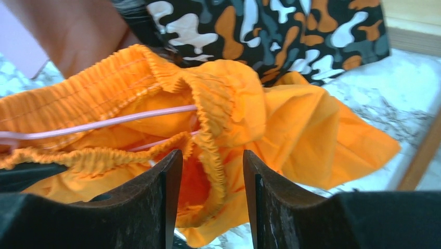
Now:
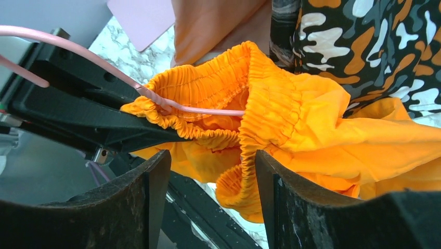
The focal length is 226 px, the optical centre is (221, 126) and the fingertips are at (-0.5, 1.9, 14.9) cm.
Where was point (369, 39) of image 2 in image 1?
[232, 19]
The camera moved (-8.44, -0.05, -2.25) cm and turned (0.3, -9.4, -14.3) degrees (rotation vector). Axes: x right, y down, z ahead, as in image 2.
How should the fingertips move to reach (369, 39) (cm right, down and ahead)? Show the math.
In image 1: (232, 19)
Lens distortion: small
With the camera's turn undone = (232, 19) rotated by (-0.3, 9.4, 14.3) degrees = (296, 28)
Shift in x = 296 − 369 = -73 px
Pixels from centre = 296 − 221 = 75 px
Depth = (focal length × move right − pixels from centre × move ahead) ÷ shift = (226 × (-8.44) − 75 × (-2.25)) ÷ (-73) = (-1907.44 − (-168.75)) ÷ (-73) = -1738.69 ÷ (-73) = 23.8 cm
Right of the camera ≈ 15.8 cm
Down from the camera ≈ -9.3 cm
Offset = (right, down, depth) − fingertips = (15.8, -9.3, 23.8) − (-0.5, 1.9, 14.9) = (16.3, -11.2, 8.9) cm
Between the fingers? no
